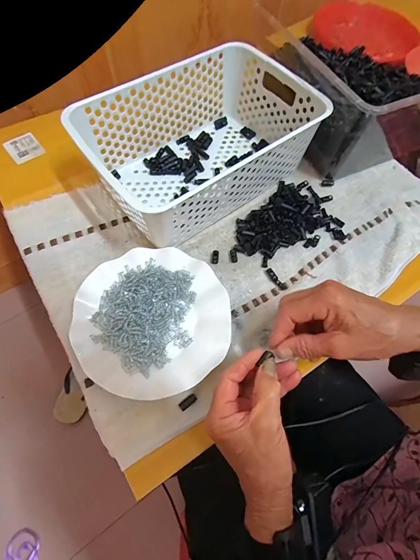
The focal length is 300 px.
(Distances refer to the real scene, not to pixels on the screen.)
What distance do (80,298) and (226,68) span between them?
0.43 meters

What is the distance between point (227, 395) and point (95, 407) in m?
0.15

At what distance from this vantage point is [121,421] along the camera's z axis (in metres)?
0.33

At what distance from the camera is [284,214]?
439mm

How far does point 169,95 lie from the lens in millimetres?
448

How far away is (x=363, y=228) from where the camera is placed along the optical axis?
0.46 metres

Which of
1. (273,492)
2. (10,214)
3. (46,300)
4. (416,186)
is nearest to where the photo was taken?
(273,492)

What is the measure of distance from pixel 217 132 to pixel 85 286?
0.35m

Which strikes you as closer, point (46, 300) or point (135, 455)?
point (135, 455)

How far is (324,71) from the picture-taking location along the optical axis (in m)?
0.40

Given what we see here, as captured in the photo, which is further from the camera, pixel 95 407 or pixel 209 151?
pixel 209 151

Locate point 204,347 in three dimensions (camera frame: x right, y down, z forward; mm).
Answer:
(-6, 79, 356)

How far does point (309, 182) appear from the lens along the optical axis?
1.619 ft

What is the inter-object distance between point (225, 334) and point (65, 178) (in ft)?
1.14

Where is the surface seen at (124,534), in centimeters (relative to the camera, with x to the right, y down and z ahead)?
(-19.3, 57.3, 68.0)

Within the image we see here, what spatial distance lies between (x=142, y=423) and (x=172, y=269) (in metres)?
0.18

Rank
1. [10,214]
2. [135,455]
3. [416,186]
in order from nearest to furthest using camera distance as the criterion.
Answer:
[135,455], [10,214], [416,186]

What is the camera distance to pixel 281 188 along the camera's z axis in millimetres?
469

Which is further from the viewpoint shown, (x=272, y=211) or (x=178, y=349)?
(x=272, y=211)

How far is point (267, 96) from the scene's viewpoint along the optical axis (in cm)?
47.3

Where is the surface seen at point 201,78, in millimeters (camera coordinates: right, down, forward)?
(-14, -310, 463)

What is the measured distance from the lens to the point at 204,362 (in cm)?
34.3

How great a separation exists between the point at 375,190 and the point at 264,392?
39.8 centimetres
